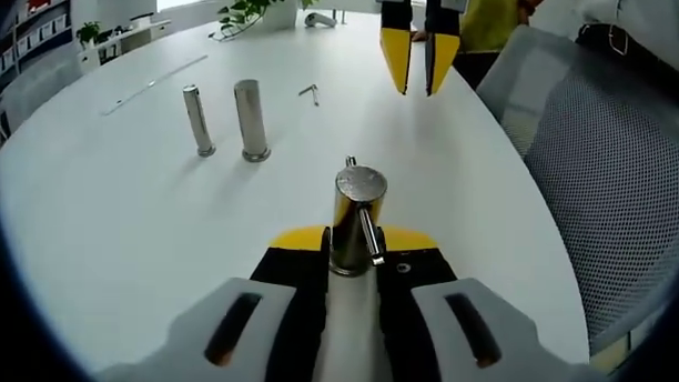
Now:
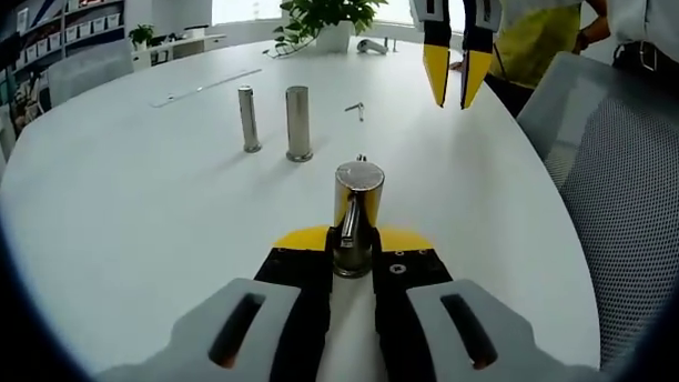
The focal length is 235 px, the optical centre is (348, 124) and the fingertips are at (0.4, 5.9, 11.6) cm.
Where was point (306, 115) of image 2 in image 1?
[259, 110]
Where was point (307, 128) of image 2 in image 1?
[261, 123]
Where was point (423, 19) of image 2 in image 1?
[381, 0]
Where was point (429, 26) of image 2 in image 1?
[388, 7]
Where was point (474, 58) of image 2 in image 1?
[440, 42]
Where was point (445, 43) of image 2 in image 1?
[406, 26]
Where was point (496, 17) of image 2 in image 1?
out of view
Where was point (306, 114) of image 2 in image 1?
[259, 109]
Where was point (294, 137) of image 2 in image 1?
[248, 135]
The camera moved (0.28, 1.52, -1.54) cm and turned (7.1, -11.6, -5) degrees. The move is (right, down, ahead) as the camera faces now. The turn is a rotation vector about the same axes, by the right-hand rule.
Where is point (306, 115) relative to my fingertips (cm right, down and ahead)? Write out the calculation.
Match in image 1: (259, 110)
Lens distortion: small
Corrected for the turn = (259, 110) rotated by (-7.1, 11.6, 5) degrees = (310, 134)
Shift in y = 134 − 115 = 19 px
Pixels from centre = 134 − 124 = 10 px
Depth = (focal length × move down − pixels from centre × move ahead) ÷ shift = (235 × 1.52 − 10 × (-1.54)) ÷ 19 = (357.2 − (-15.4)) ÷ 19 = 372.6 ÷ 19 = 19.6 cm
Right of the camera = (x − centre x) × depth ÷ focal length = (306 − 348) × 19.6 ÷ 235 = -3.5 cm
Down from the camera = (y − centre y) × depth ÷ focal length = (115 − 124) × 19.6 ÷ 235 = -0.8 cm
Offset = (right, down, depth) − fingertips = (-3.5, -0.8, 19.6) − (0.4, 5.9, 11.6) = (-3.9, -6.7, 8.0) cm
Between the fingers? no
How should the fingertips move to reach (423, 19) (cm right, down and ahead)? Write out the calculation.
Match in image 1: (381, 0)
Lens distortion: too large to triangulate
Estimated depth ≈ 17.3 cm
Right of the camera ≈ 6.1 cm
Down from the camera ≈ -8.7 cm
Offset = (right, down, depth) − fingertips = (6.1, -8.7, 17.3) − (0.4, 5.9, 11.6) = (5.7, -14.6, 5.7) cm
Between the fingers? no
